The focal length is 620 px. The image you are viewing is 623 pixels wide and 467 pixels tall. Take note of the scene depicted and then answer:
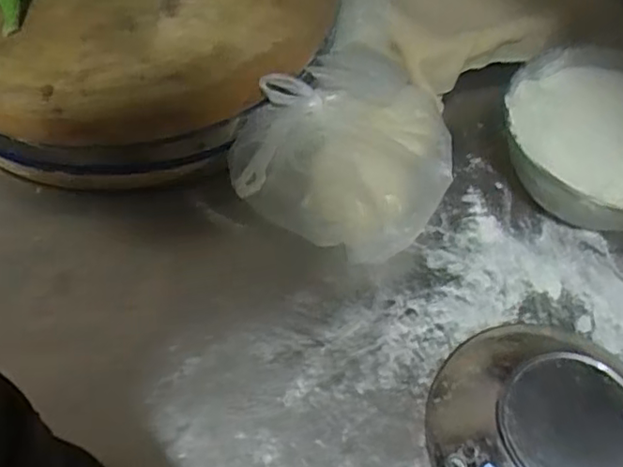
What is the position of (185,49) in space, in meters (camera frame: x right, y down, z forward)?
(-0.116, -0.170, 0.569)

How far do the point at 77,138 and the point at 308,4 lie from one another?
249 millimetres

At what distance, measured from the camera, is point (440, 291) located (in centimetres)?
57.4

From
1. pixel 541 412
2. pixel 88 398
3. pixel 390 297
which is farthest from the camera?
pixel 390 297

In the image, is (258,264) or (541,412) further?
(258,264)

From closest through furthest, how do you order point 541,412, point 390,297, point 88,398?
point 541,412 → point 88,398 → point 390,297

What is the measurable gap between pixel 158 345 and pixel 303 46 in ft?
1.00

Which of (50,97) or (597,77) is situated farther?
(597,77)

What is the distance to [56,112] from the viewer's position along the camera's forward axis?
53.0 cm

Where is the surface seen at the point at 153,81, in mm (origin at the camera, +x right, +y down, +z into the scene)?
(-142, -137, 555)

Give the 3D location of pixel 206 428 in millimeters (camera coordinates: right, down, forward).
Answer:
(-86, 160, 506)

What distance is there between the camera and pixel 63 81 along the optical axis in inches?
21.38

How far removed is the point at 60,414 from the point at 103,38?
13.21 inches

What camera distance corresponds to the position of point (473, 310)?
563 mm

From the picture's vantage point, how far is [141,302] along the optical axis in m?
0.57

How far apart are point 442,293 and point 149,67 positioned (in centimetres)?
33.9

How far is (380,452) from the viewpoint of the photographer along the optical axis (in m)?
0.50

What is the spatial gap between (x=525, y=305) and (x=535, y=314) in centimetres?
1.2

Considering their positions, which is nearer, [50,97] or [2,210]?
[50,97]

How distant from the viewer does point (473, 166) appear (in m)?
0.64

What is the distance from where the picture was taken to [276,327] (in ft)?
1.81

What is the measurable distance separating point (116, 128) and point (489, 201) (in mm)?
365

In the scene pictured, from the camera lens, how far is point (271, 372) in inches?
20.92
